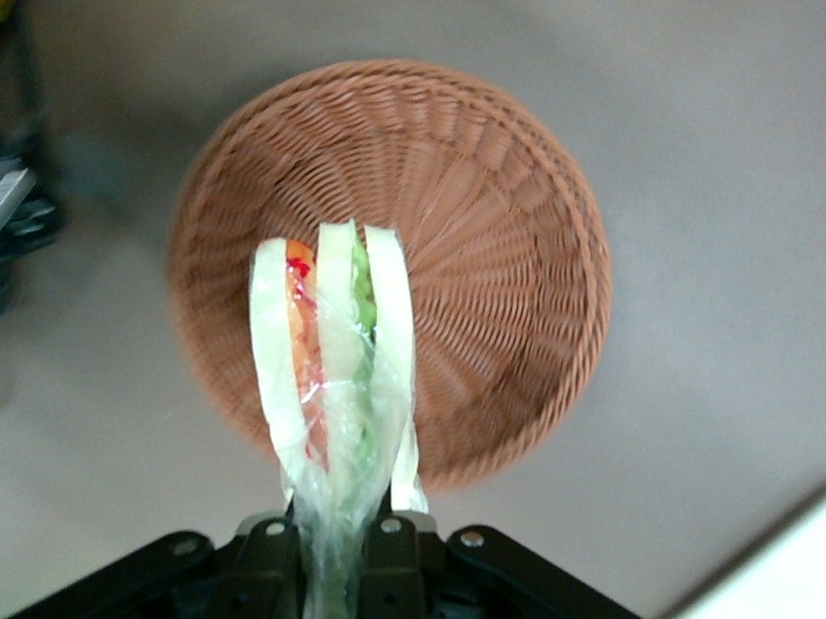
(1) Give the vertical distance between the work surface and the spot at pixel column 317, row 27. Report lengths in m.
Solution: 0.00m
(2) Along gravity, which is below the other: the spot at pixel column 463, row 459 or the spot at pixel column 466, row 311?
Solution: the spot at pixel column 466, row 311
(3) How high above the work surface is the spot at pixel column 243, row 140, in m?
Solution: 0.05m
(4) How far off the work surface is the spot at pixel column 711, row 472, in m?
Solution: 0.00m
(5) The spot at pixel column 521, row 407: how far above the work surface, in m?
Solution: 0.04m
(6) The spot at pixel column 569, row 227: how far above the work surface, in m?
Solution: 0.05m
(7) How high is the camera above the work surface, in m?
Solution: 0.37m
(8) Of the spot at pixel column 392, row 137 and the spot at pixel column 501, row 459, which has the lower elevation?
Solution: the spot at pixel column 392, row 137
